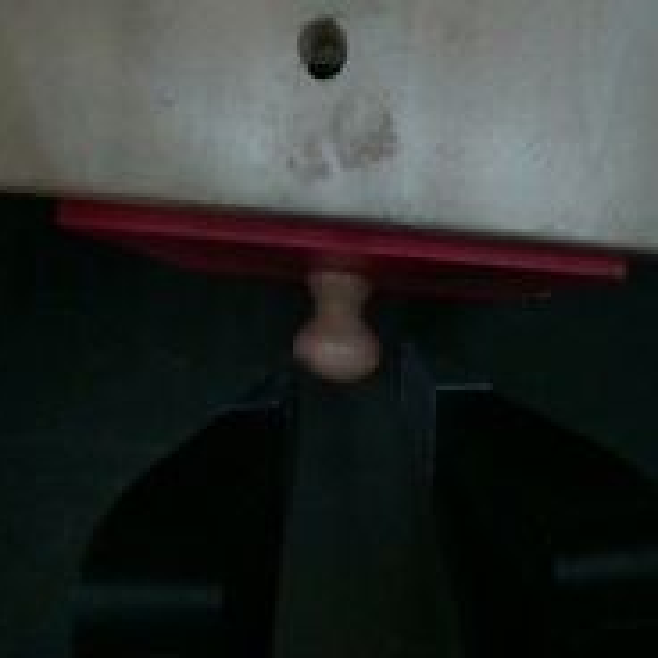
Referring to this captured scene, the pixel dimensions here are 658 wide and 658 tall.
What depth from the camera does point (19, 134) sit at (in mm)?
104

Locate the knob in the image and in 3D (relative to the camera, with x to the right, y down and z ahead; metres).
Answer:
(330,327), at (0.000, 0.000, 0.148)

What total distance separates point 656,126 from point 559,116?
1.7cm

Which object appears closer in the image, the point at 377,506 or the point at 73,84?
the point at 73,84

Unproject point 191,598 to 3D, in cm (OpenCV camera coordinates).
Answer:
(-1.7, 2.5, 7.0)

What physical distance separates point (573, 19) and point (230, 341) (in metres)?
0.145

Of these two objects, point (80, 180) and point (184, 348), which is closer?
point (80, 180)

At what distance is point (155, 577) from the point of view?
7.1 cm

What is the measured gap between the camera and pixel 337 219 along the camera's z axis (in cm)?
10.3

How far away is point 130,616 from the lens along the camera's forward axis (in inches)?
2.77

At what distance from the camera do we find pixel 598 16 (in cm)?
9.9

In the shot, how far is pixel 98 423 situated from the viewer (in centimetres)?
21.3

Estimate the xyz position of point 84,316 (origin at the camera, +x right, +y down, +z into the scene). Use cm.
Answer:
(-9.4, -0.4, 21.4)

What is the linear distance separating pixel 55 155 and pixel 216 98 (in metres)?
0.032

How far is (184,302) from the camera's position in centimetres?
21.2

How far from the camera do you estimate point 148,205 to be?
0.363 feet
